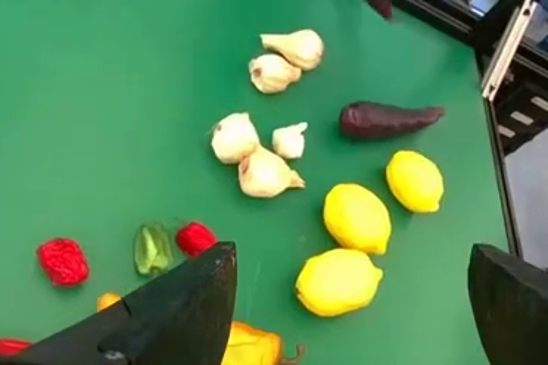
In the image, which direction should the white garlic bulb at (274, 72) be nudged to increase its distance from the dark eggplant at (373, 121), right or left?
left

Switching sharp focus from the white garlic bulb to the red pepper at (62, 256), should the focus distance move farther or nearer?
nearer

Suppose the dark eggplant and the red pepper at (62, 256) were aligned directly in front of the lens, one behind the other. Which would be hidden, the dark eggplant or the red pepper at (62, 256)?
the dark eggplant

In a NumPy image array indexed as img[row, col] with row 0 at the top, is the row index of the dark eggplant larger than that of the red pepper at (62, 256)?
no

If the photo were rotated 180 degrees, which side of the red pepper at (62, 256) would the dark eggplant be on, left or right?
left

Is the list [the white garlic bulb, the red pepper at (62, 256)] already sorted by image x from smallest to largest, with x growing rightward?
no

